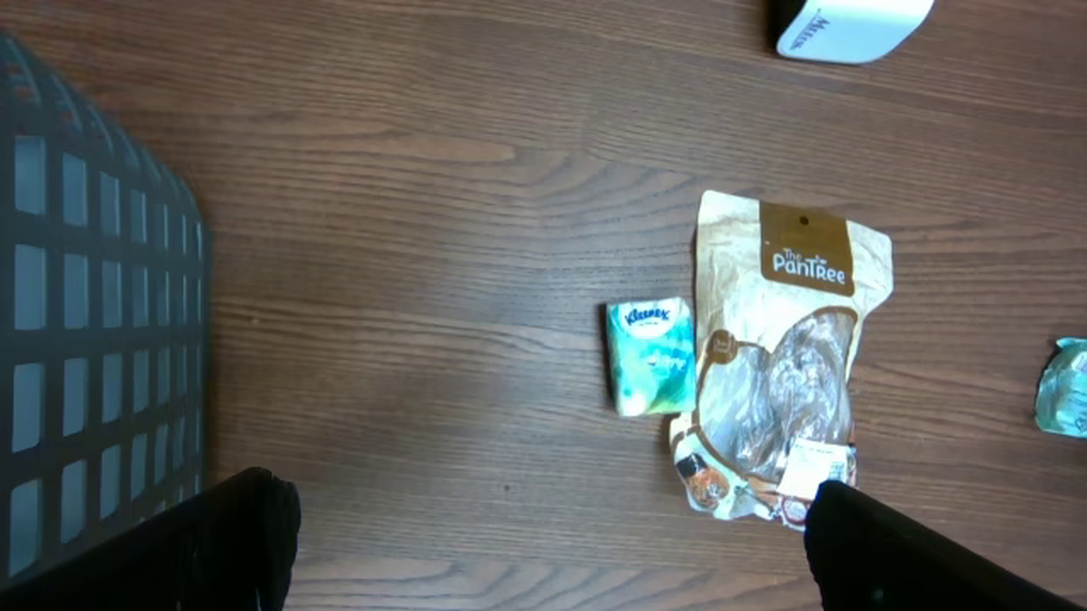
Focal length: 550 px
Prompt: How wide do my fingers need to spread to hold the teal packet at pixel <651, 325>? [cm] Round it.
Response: 5

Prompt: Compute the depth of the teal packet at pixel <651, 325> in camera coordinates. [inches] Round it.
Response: 14

